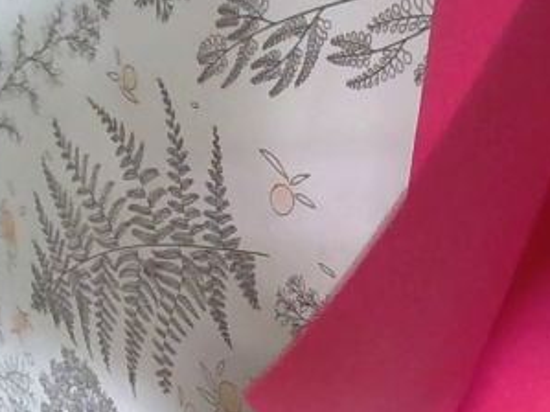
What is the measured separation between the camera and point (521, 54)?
0.389 ft

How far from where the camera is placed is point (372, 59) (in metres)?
0.15

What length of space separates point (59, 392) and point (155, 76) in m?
0.16

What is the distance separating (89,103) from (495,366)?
0.17m

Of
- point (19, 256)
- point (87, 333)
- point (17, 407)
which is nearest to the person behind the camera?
point (87, 333)

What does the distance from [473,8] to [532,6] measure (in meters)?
0.01

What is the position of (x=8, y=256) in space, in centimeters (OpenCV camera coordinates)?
(-11.7, 2.3, 32.5)

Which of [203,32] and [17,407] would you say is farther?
[17,407]

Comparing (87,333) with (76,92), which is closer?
(76,92)

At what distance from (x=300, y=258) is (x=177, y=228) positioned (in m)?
0.05

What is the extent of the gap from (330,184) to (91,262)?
128 mm

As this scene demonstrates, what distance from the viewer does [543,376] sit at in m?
0.12

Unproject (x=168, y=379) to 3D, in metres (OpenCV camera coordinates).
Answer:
(-0.035, 0.057, 0.234)

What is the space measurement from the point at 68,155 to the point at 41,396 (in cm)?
12.3

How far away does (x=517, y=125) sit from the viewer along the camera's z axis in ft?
0.39

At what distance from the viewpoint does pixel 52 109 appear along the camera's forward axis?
0.876 ft

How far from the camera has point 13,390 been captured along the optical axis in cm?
34.9

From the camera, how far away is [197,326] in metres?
0.22

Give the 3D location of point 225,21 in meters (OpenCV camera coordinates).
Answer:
(-0.012, -0.046, 0.186)

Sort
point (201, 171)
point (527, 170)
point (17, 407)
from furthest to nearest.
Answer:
point (17, 407) > point (201, 171) > point (527, 170)

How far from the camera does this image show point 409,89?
14.4 centimetres

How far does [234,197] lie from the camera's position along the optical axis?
7.59 inches

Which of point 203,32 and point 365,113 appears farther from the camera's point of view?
point 203,32
